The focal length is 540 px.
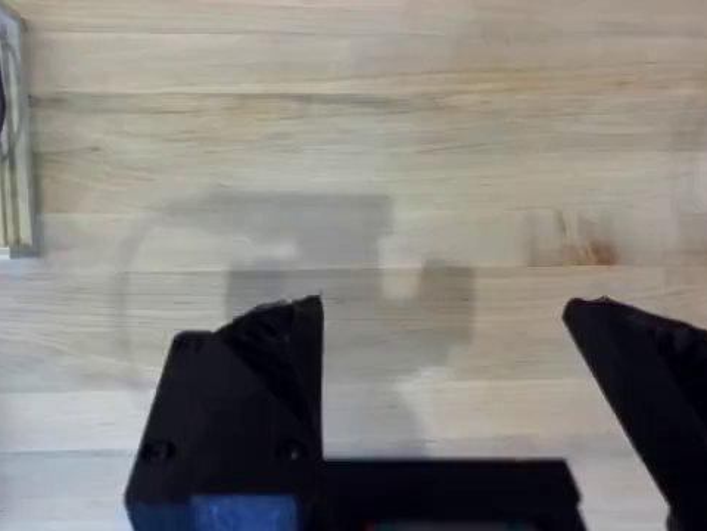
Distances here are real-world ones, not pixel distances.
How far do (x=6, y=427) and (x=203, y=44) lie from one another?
33.0 centimetres

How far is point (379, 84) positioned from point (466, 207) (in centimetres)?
11.8

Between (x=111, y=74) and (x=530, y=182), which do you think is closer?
(x=111, y=74)

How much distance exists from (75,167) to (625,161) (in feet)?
1.418

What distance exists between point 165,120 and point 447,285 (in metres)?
0.254

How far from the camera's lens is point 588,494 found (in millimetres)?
447

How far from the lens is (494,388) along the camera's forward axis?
43.7cm

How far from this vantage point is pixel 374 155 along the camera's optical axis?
0.424 meters

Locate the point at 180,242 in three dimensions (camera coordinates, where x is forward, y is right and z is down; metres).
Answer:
(0.408, -0.134, -0.018)

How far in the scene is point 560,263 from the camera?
442mm

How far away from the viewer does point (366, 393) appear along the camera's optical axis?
426 mm

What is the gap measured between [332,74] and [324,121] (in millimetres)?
37

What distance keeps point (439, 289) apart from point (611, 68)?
22.4 centimetres

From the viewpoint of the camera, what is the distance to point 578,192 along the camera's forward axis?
0.442 meters

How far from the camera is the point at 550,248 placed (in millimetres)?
440

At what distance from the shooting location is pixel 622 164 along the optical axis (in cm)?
44.6

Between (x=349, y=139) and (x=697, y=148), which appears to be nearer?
(x=349, y=139)

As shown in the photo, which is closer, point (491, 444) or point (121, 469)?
point (121, 469)

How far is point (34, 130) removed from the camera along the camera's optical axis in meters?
0.394

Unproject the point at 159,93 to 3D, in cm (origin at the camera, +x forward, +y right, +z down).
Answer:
(40.4, -14.8, -13.1)

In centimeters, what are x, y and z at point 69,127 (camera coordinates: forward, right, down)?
(39.7, -21.6, -10.5)
